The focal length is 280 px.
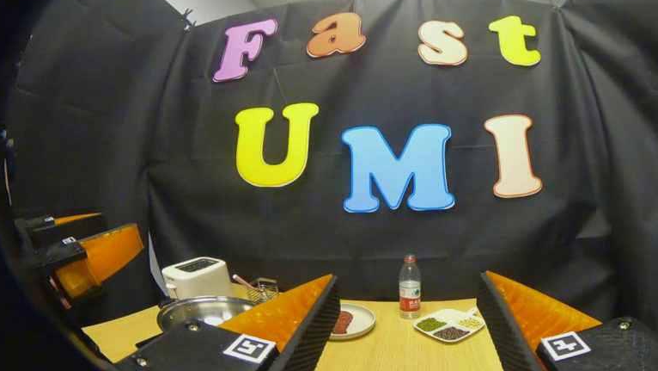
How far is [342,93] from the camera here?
900 mm

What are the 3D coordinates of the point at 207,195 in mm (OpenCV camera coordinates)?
(-483, 52, 1006)

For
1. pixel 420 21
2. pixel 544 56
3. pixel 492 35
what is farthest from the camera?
pixel 420 21

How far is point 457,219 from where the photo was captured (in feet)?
2.50

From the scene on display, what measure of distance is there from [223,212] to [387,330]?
0.71 m

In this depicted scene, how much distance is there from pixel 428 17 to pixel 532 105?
572 millimetres

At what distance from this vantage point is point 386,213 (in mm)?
832

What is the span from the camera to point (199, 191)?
101.4 centimetres

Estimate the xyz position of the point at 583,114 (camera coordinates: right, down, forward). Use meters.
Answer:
(0.800, -0.256, 0.568)

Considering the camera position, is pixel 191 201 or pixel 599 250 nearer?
pixel 599 250

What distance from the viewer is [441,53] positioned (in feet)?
2.67

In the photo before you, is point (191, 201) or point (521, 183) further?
point (191, 201)

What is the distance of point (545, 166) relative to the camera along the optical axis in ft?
2.16

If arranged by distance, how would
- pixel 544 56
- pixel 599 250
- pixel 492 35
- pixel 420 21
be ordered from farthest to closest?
1. pixel 420 21
2. pixel 492 35
3. pixel 544 56
4. pixel 599 250

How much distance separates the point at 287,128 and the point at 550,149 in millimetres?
896

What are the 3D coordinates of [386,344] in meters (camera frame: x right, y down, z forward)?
(0.109, 0.447, 0.564)

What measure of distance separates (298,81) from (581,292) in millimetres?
1325

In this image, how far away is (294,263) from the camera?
2.966 feet

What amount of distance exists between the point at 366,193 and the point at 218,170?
57.3 centimetres

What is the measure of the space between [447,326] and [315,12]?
138.3 cm

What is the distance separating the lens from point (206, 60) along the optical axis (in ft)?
3.42

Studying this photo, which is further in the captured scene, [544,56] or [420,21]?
[420,21]

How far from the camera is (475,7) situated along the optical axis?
0.78 meters
